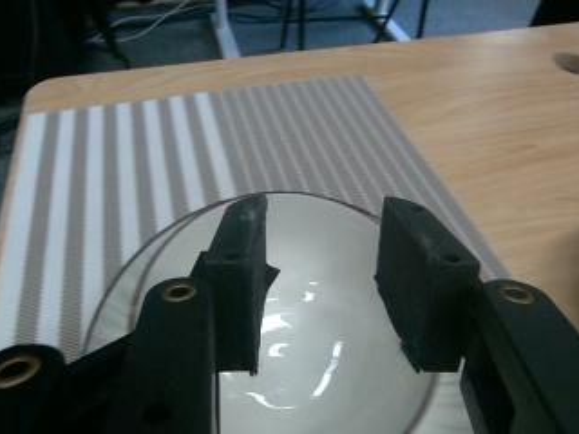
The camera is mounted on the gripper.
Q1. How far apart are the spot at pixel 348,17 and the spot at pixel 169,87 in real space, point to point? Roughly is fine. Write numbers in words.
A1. One thousand seven hundred twelve millimetres

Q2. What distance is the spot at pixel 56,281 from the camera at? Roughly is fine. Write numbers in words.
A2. Two hundred thirty millimetres

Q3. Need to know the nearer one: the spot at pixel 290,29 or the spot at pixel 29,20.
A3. The spot at pixel 29,20

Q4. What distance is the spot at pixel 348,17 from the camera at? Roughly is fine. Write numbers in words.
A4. One thousand eight hundred twenty millimetres

